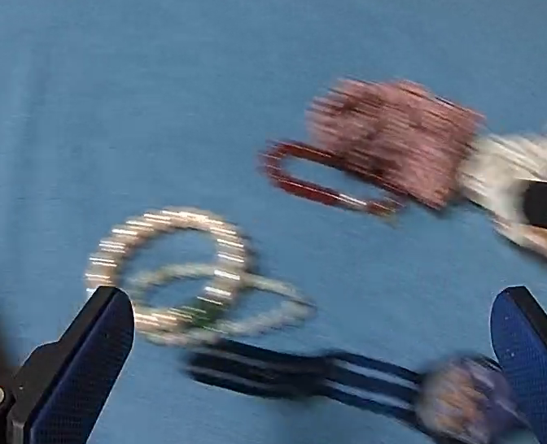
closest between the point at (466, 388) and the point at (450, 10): point at (466, 388)
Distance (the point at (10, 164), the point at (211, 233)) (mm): 133
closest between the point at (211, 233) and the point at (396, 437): point at (396, 437)
